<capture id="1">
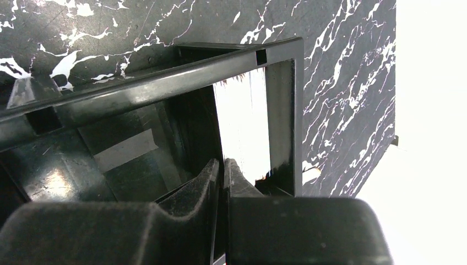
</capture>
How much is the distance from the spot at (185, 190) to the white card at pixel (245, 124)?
0.067 meters.
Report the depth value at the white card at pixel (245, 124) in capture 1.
0.147 meters.
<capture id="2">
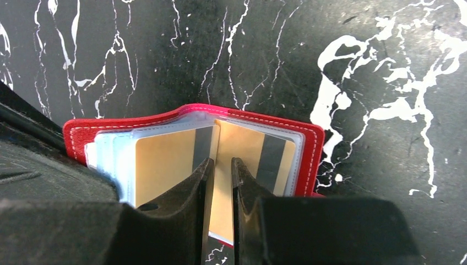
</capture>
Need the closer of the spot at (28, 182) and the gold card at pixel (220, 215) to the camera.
The spot at (28, 182).
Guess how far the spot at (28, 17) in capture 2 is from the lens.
0.205 meters.
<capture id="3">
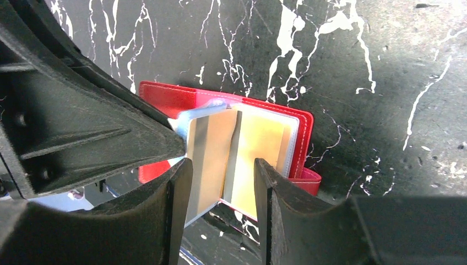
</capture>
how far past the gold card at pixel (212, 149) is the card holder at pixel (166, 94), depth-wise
0.034 meters.
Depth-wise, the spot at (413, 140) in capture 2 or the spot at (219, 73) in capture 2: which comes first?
The spot at (413, 140) in capture 2.
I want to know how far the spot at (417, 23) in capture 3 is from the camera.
0.126 meters.
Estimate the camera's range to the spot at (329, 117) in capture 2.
0.127 meters.
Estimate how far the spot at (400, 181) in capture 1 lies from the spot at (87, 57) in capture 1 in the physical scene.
0.639 meters.
